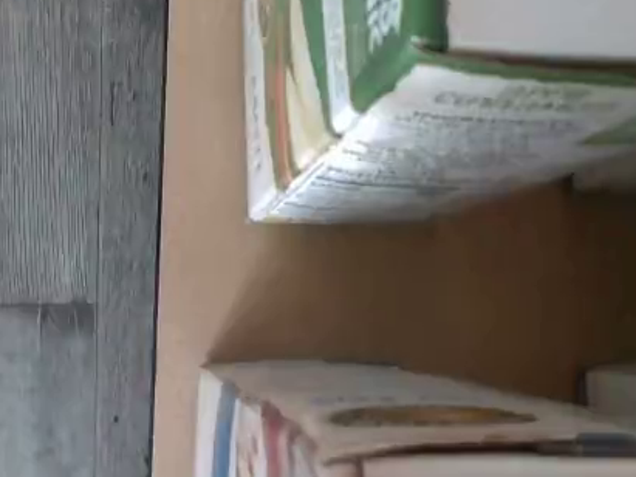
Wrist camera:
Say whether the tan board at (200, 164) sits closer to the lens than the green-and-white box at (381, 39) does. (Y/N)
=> N
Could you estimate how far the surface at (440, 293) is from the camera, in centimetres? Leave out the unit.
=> 32.1
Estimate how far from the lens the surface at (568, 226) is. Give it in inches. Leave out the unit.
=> 13.1
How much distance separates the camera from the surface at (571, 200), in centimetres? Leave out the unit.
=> 33.3
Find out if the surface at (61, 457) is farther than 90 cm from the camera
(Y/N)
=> N
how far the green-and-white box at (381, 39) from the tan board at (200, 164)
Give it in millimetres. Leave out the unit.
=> 194
